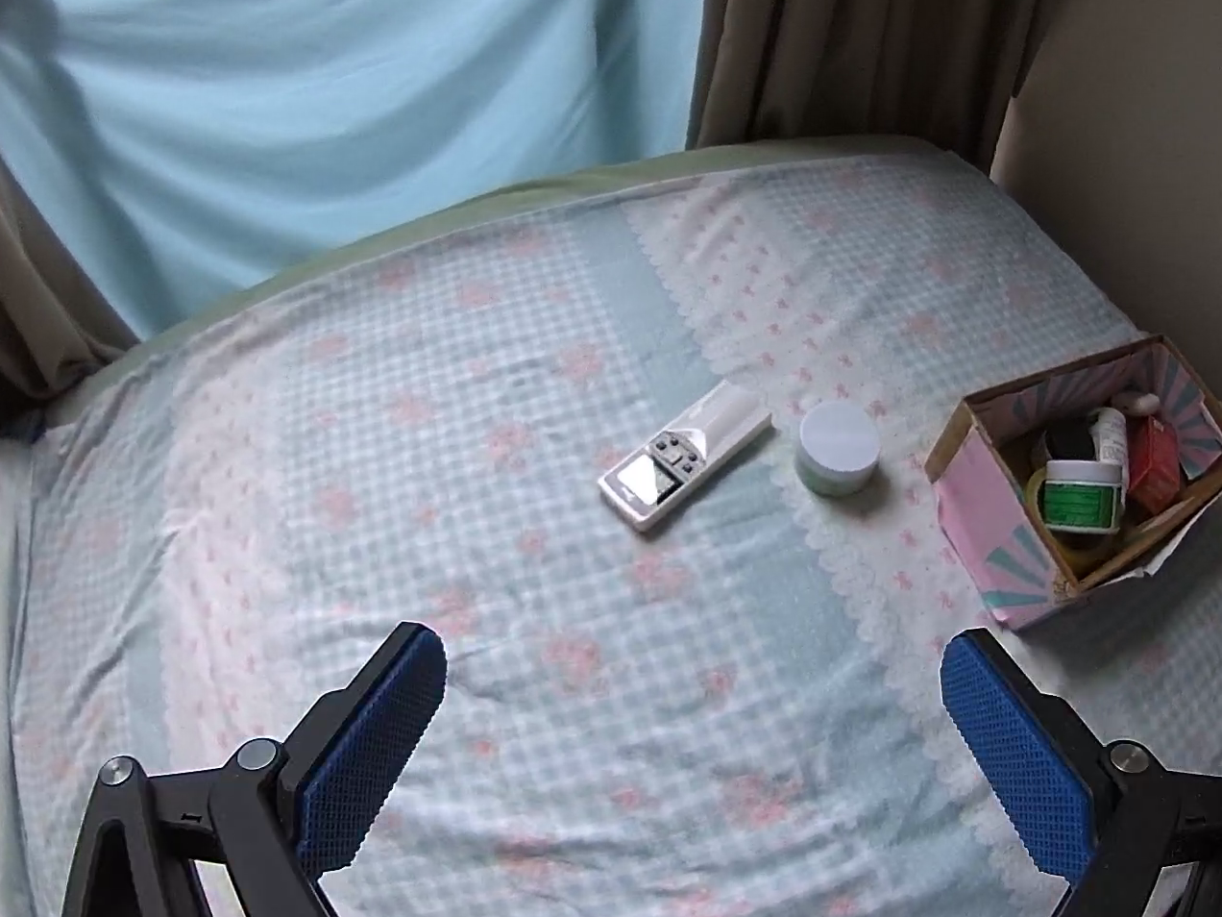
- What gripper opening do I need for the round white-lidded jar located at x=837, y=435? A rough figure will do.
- Roughly 7 cm
